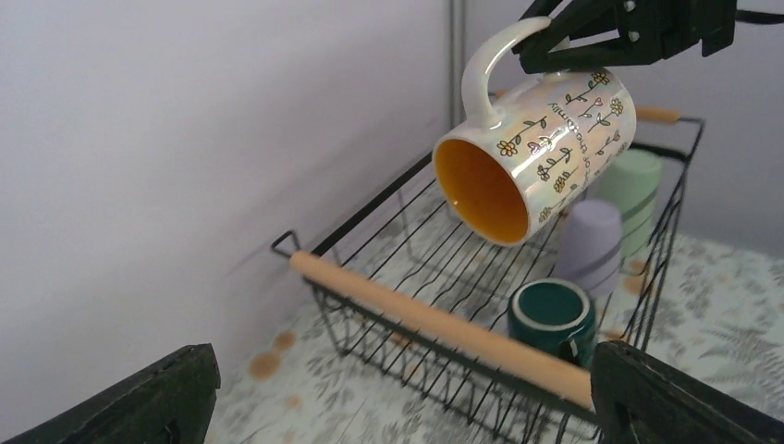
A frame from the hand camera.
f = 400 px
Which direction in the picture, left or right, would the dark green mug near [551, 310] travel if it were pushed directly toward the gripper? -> left
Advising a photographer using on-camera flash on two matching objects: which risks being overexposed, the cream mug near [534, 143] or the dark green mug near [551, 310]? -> the cream mug
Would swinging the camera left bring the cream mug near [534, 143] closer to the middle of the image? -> no
